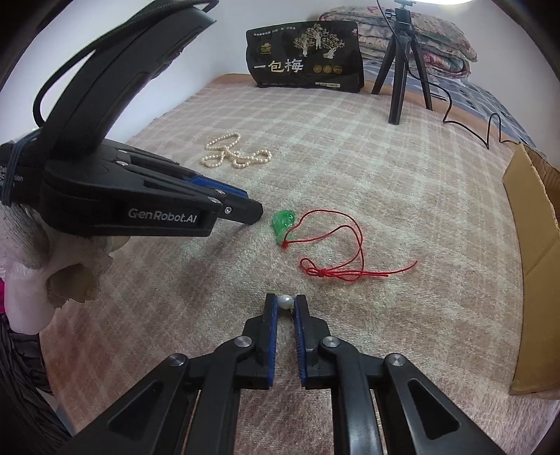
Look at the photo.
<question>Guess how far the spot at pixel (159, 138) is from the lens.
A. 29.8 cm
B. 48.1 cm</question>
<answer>A.</answer>
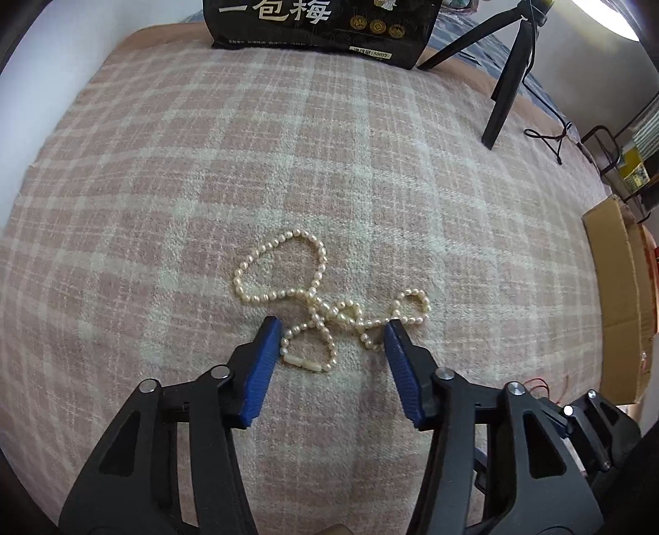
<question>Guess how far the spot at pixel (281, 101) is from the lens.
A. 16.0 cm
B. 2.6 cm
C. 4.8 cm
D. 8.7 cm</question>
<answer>A.</answer>
